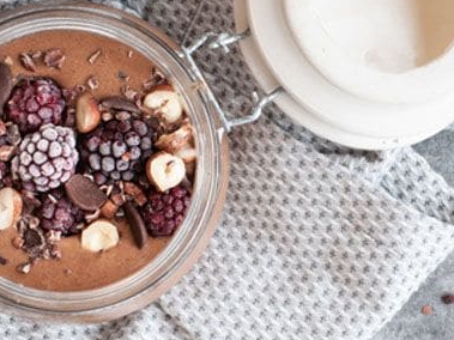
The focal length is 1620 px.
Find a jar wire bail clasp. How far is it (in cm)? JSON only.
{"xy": [227, 47], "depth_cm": 51.6}
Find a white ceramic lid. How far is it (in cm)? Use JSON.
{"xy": [369, 7], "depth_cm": 50.7}
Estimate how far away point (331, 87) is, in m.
0.495
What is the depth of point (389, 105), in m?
0.495
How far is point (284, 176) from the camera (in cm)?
53.1
